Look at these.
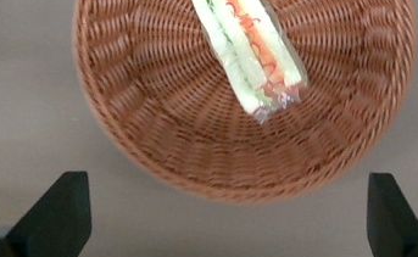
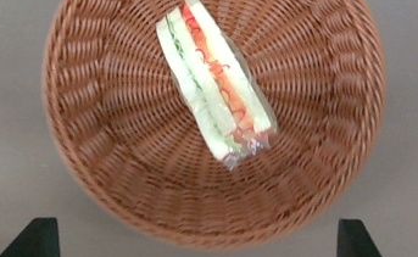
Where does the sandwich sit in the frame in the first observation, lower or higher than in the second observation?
Higher
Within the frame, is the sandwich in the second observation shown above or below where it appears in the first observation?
Below
